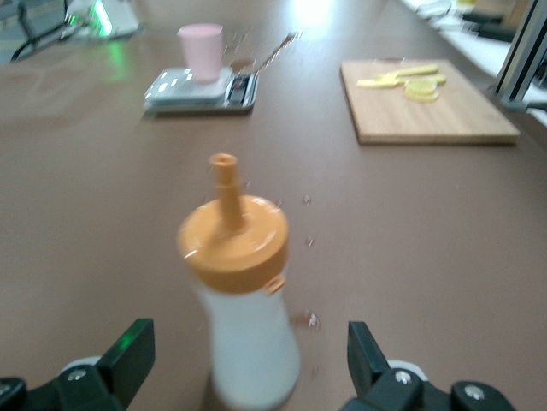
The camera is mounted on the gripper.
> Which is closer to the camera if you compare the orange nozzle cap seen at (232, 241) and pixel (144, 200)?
The orange nozzle cap seen at (232, 241).
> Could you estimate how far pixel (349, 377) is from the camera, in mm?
259 mm.
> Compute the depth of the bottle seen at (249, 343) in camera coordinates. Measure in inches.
7.5 in.
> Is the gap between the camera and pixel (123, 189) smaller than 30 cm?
Nope.
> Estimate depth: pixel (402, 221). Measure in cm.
38.6 cm.
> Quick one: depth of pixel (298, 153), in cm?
50.0 cm.
